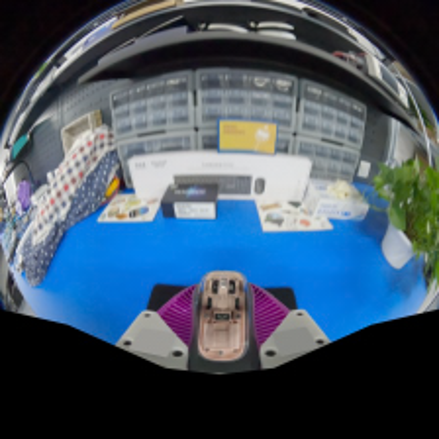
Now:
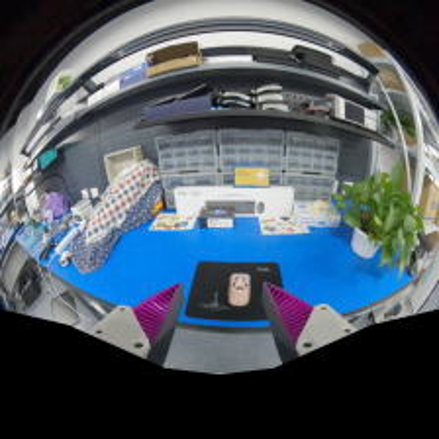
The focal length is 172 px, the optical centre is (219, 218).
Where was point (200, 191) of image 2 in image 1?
[166, 159]
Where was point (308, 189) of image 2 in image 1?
[326, 163]
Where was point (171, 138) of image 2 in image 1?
[130, 88]
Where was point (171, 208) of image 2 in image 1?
[130, 188]
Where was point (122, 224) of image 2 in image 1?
[67, 215]
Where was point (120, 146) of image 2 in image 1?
[80, 115]
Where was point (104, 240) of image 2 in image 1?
[47, 239]
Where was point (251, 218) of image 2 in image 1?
[245, 202]
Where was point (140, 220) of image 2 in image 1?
[88, 208]
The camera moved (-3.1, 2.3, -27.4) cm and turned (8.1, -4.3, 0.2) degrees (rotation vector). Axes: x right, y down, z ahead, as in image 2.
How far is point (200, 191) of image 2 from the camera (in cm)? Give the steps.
Match in image 1: (166, 159)
Lens distortion: too large to triangulate
Depth ≈ 74.8 cm
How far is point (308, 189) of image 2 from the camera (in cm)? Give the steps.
Match in image 1: (326, 163)
Lens distortion: too large to triangulate
Depth ≈ 75.1 cm
